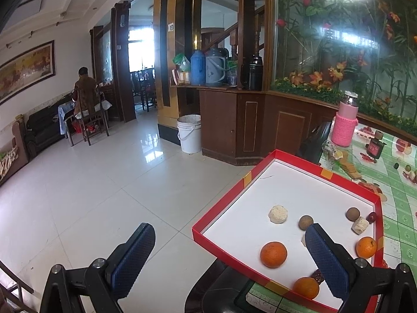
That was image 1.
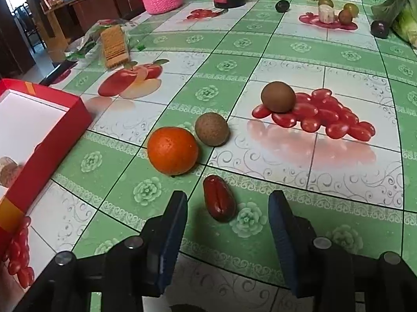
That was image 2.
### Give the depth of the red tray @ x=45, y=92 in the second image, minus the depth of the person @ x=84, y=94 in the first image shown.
-1.62 meters

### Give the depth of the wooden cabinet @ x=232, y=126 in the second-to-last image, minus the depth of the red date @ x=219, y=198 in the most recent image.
1.43 meters

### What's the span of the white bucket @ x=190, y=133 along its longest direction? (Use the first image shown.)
0.45 meters

